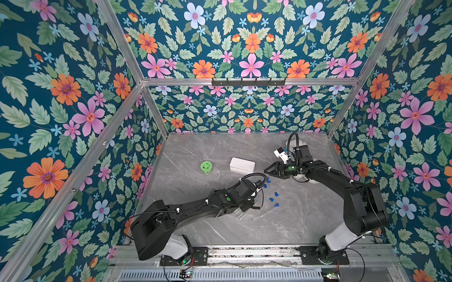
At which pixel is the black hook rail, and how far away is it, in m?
(270, 82), 0.934 m
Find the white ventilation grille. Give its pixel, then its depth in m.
(259, 274), 0.714 m
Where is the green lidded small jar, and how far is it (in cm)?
(206, 166), 99.3 cm
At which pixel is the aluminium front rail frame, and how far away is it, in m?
(392, 258), 0.756 m
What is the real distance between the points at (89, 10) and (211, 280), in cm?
114.9
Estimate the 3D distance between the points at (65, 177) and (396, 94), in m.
1.308
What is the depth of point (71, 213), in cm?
58.8
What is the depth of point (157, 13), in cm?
72.1
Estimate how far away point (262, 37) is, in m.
0.788
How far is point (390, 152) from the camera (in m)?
0.791
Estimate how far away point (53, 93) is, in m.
0.526
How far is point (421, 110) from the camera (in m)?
0.650
